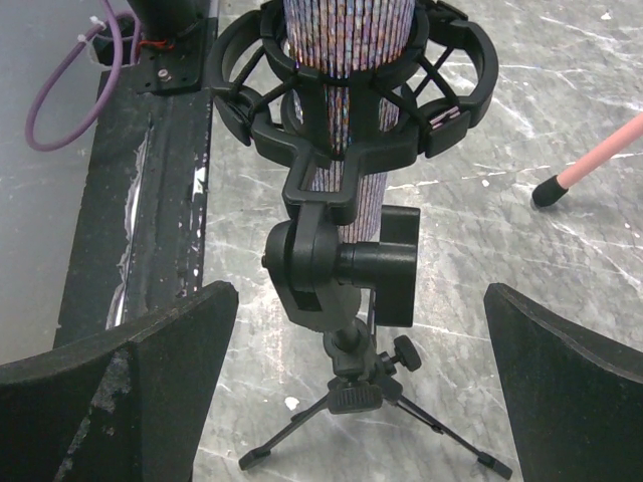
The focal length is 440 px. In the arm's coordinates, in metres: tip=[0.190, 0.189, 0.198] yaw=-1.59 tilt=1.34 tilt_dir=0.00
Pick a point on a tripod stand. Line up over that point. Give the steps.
Tripod stand: pixel (323, 268)
Where the gripper would land: (356, 293)
Offset right in the picture ≈ -0.003 m
Offset up in the picture ≈ -0.010 m, after correcting for the viewing angle (in raw pixels, the point is above the landing spot)
Picture right, in the arm's axes = (cos(yaw), sin(yaw)) = (cos(-1.59), sin(-1.59)) = (-0.019, -1.000)
Picture up, in the arm's axes = (-sin(yaw), cos(yaw)) = (1.000, -0.019)
Move = offset right × picture right + offset up × picture up = -0.003 × (-0.019, -1.000) + (-0.010) × (1.000, -0.019) = (-0.010, 0.003) m
Goal = tip + move = (0.190, 0.189) + (-0.010, 0.003) = (0.180, 0.192) m
Distance to move = √((-0.010)² + 0.003²) = 0.010 m
Lined up before the move (within 0.02 m)? 0.010 < 0.02, so yes
